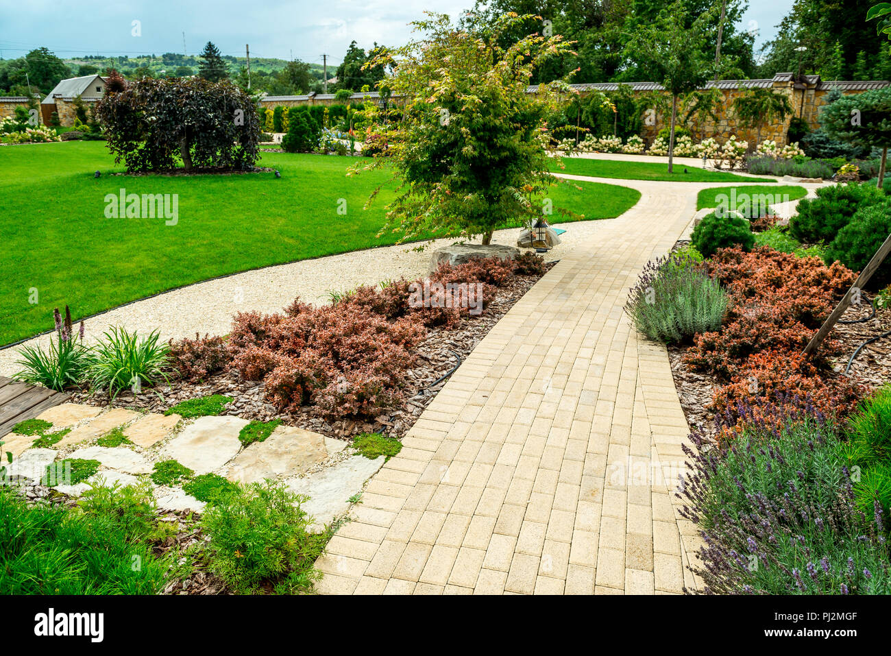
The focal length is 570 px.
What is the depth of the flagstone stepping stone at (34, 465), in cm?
390.6
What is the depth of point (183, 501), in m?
3.613
